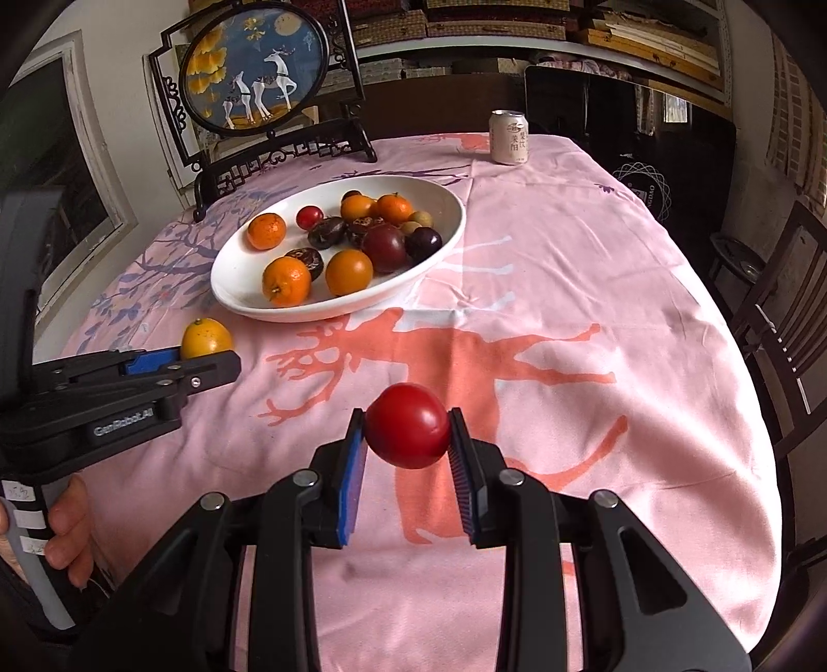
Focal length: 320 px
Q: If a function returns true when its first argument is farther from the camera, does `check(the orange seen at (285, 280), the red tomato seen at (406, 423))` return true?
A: yes
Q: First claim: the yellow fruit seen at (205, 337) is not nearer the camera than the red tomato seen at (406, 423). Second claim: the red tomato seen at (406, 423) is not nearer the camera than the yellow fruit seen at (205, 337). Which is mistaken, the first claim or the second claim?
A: the second claim
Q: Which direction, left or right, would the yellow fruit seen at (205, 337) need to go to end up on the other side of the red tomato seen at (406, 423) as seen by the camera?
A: right
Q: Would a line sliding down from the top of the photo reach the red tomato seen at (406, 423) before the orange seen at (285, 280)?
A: no
